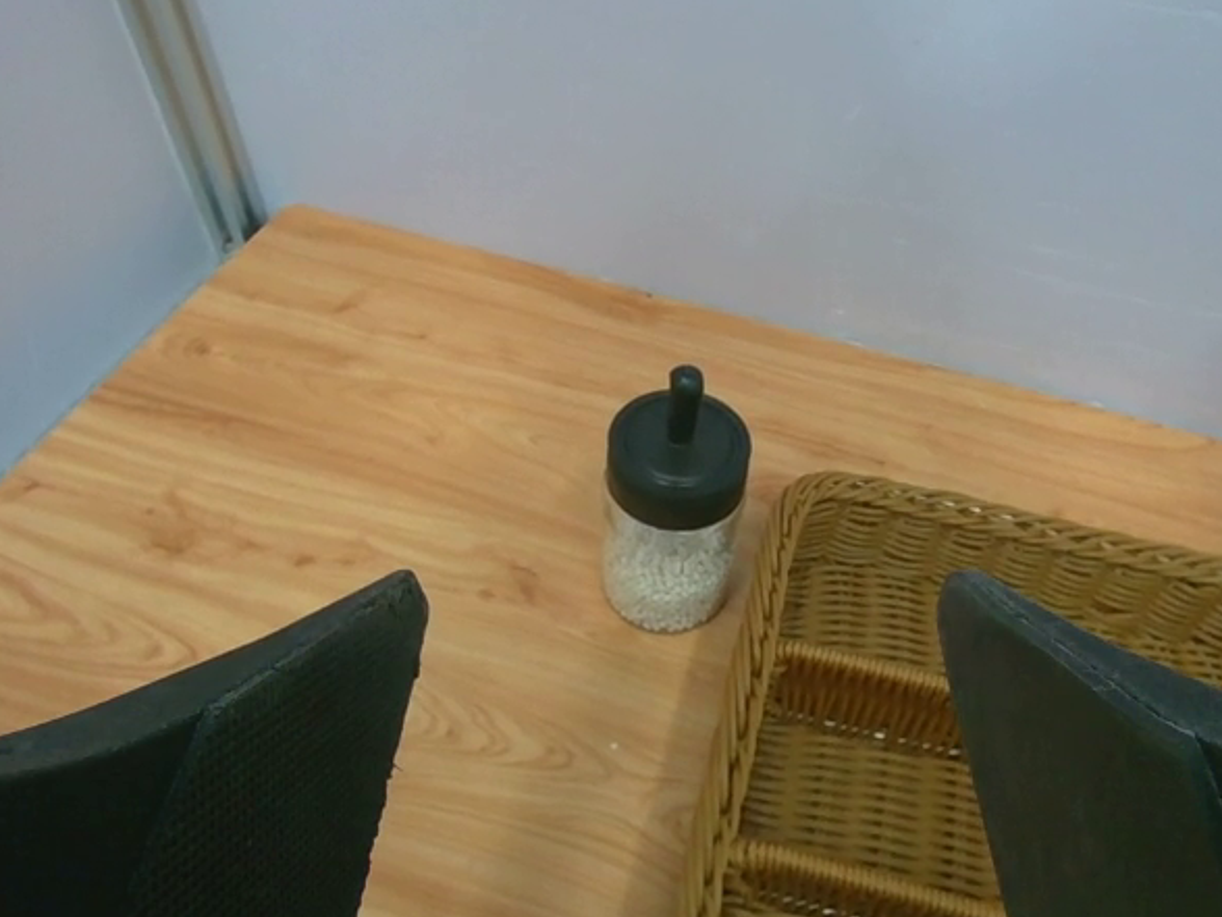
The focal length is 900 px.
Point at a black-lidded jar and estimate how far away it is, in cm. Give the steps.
Pixel: (680, 439)
Edges: (608, 495), (743, 500)
Size in pixels = sqrt((743 - 608)^2 + (500 - 495)^2) = 135 px
Real size: about 5.8 cm
Depth = focal length * real size / size in pixels = 900 * 5.8 / 135 = 38.7 cm
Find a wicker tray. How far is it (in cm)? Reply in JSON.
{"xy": [857, 799], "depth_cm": 39.2}
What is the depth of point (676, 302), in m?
0.606
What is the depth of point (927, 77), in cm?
45.7
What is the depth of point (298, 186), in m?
0.632
